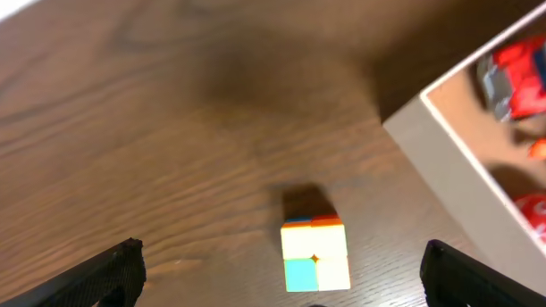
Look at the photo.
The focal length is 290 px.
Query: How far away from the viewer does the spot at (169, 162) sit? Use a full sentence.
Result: In this image, the depth of the spot at (169, 162) is roughly 30.1 cm.
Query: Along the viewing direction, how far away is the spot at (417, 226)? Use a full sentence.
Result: The z-distance from the camera to the spot at (417, 226) is 26.0 cm.
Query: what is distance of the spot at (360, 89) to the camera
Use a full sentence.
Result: In camera coordinates, the spot at (360, 89) has a depth of 27.8 cm.
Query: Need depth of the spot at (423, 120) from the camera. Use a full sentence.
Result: From where the picture was taken, the spot at (423, 120) is about 18.8 cm away.
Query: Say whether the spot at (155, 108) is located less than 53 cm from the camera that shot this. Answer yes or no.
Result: yes
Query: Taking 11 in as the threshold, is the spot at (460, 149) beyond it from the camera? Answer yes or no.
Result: no
